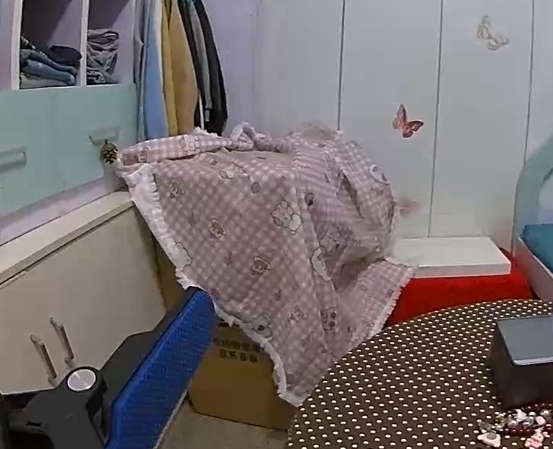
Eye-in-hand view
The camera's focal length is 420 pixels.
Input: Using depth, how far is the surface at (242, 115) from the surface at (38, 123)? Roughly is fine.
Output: 95 cm.
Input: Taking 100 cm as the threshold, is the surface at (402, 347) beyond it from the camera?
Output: No.
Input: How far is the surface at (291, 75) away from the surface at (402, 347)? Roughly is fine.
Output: 135 cm.
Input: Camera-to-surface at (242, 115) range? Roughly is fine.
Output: 165 cm.
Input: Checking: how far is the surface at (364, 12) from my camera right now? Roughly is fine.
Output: 149 cm.
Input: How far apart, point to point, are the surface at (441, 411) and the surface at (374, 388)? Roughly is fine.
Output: 8 cm.
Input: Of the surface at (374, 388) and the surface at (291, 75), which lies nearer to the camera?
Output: The surface at (374, 388).
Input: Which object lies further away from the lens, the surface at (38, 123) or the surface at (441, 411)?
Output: The surface at (38, 123).
